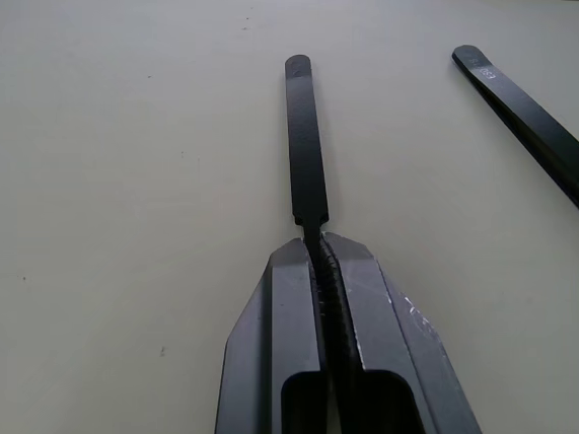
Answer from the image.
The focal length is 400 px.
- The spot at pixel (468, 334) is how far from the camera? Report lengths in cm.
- Around 8.8cm.
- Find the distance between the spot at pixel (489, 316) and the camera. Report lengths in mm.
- Its depth is about 91mm.
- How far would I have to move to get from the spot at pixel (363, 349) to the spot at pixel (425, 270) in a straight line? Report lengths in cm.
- About 4.4cm, straight-line.
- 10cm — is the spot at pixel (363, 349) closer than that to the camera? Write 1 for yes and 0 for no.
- 1
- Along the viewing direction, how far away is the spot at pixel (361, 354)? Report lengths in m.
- Close to 0.061m.
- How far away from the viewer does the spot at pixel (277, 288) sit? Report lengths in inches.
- It's 2.8in away.
